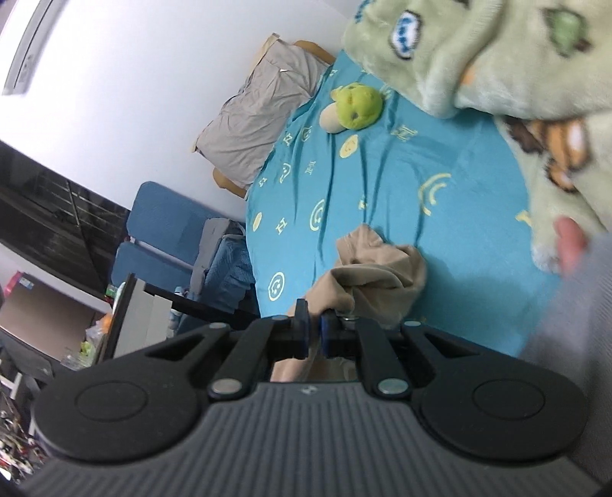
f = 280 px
1. Give the 3D distance separating the pale green blanket near 497,64 and the spot at pixel 273,67. [mm] Just the number.
1108
2. Of the spot at pixel 95,98 and the pale green blanket near 497,64, is the latter farther from the camera?
No.
3. What's the straight distance from the spot at pixel 262,182 over to the spot at pixel 499,146 in mm? Just the number.
897
4. Which is the more faraway one, the spot at pixel 262,182 or the spot at pixel 499,146?
spot at pixel 262,182
5. Say whether the spot at pixel 269,77 sits closer to the lens than the spot at pixel 466,21 does.
No.
